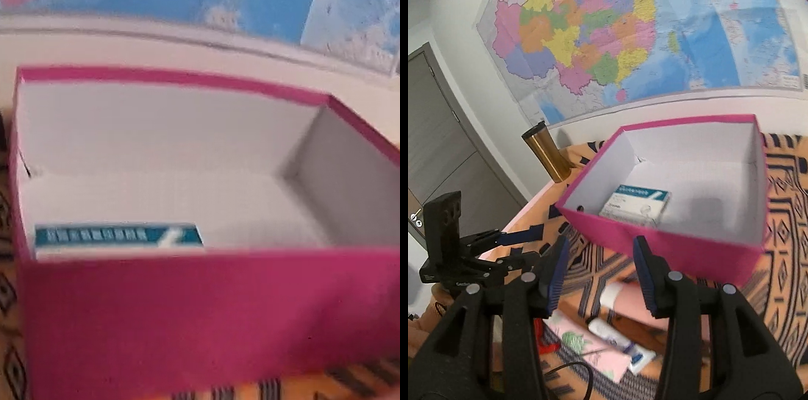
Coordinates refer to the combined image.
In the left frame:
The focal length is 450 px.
Q: From where this photo was taken, how far away is the pink box at (236, 321)? A rough figure will do.
A: 198mm
Q: From where this photo was taken, how far away is the spot at pixel (305, 134)? A rough figure will do.
A: 438mm
Q: From where this photo was taken, how far away is the spot at pixel (337, 362)? A rough figure will do.
A: 260mm
